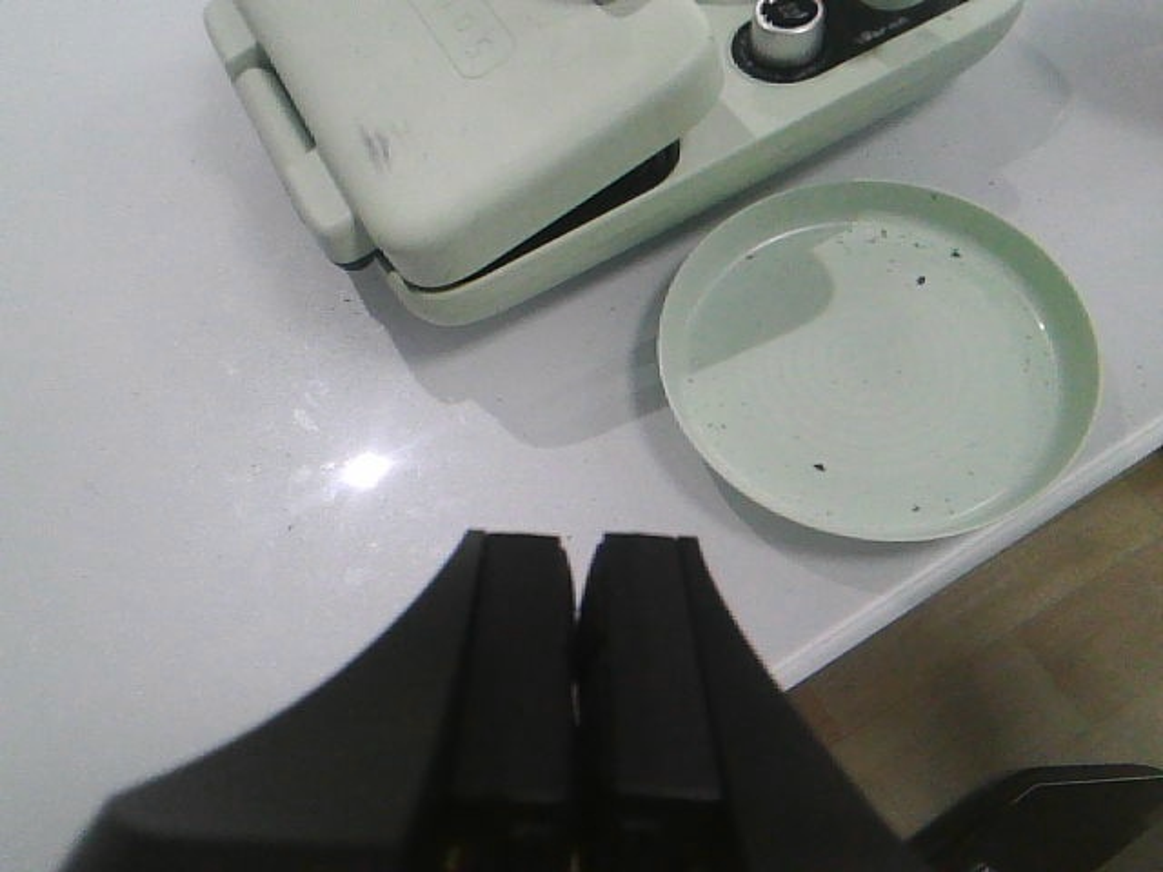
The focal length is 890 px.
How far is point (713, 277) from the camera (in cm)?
43.0
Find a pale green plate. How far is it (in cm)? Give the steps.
Pixel: (878, 358)
Edges: (660, 361), (1098, 361)
Size in pixels = 1098 - 660 = 438 px
Real size ≈ 18.2 cm
Depth = focal length · real size / size in pixels = 890 · 18.2 / 438 = 37.0 cm
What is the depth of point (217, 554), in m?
0.396
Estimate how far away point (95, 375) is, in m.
0.452
